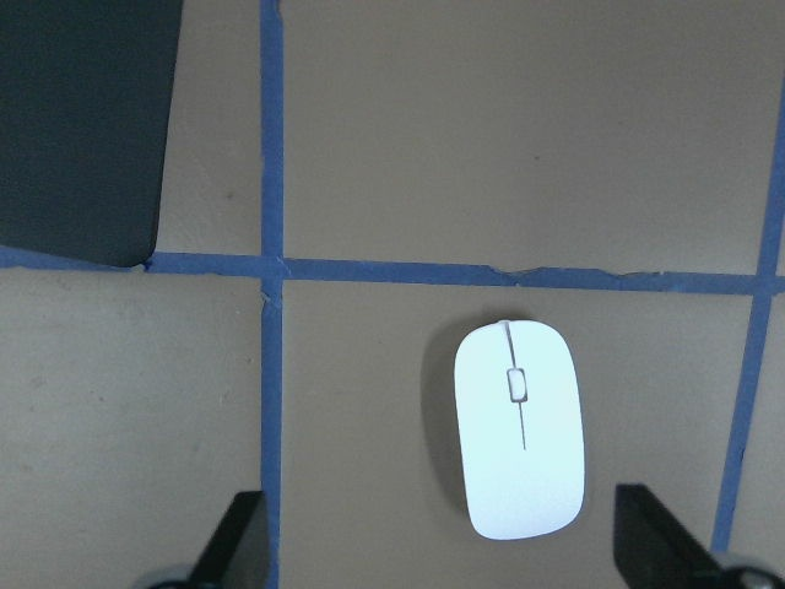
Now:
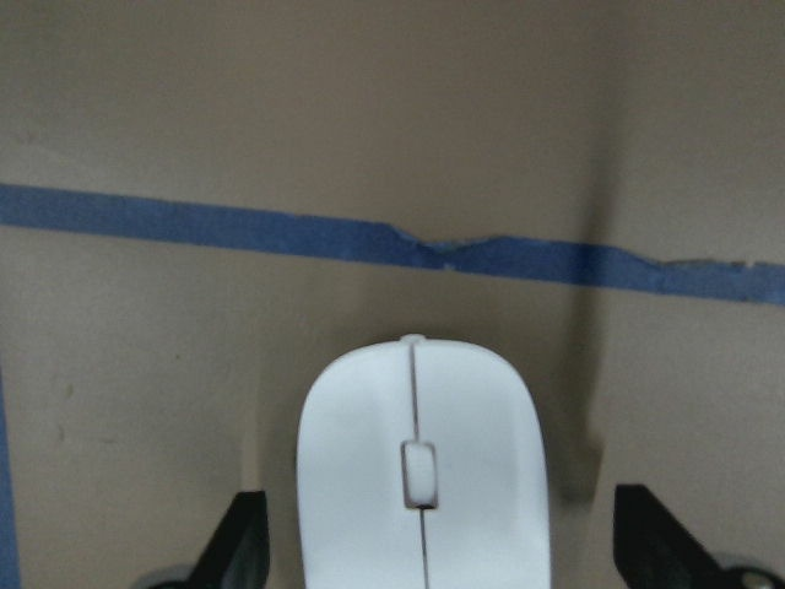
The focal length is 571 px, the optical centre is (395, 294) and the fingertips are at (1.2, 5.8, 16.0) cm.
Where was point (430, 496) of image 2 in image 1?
[523, 395]
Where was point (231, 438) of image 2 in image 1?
[407, 384]
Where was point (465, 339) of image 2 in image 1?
[527, 320]
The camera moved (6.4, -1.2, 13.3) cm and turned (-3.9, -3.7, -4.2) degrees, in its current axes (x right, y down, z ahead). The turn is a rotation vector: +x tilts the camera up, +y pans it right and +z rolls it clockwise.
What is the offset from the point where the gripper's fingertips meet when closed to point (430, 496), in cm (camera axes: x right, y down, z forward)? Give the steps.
Same point in image 1: (523, 395)
Lens distortion: small
Without the rotation = (523, 395) rotated by (3.9, 3.7, 4.2) degrees = (554, 367)
Parallax in y = 367 - 496 = -129 px
Pixels from centre = 367 - 294 = 73 px
Depth = (focal length * move down - pixels from centre * move ahead) / parallax = (571 * (-1.2) - 73 * 13.3) / (-129) = (-685.2 - 970.9) / (-129) = -1656.1 / (-129) = 12.8 cm
Right of the camera = (x - centre x) * depth / focal length = (430 - 395) * 12.8 / 571 = 0.8 cm
Down from the camera = (y - centre y) * depth / focal length = (496 - 294) * 12.8 / 571 = 4.5 cm
Offset = (right, down, depth) - fingertips = (0.8, 4.5, 12.8) - (1.2, 5.8, 16.0) = (-0.4, -1.3, -3.2) cm
Would the fingertips close on that exact spot? maybe
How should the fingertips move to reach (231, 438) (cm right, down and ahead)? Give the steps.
Same point in image 1: (407, 384)
Lens distortion: small
Without the rotation = (407, 384) rotated by (3.9, 3.7, 4.2) degrees = (439, 347)
Parallax in x = 439 - 231 = 208 px
Pixels from centre = 439 - 395 = 44 px
Depth = (focal length * move right - pixels from centre * move ahead) / parallax = (571 * 6.4 - 44 * 13.3) / 208 = (3654.4 - 585.2) / 208 = 3069.2 / 208 = 14.8 cm
Right of the camera = (x - centre x) * depth / focal length = (231 - 395) * 14.8 / 571 = -4.3 cm
Down from the camera = (y - centre y) * depth / focal length = (438 - 294) * 14.8 / 571 = 3.7 cm
Offset = (right, down, depth) - fingertips = (-4.3, 3.7, 14.8) - (1.2, 5.8, 16.0) = (-5.5, -2.1, -1.2) cm
Would the fingertips close on that exact spot? no
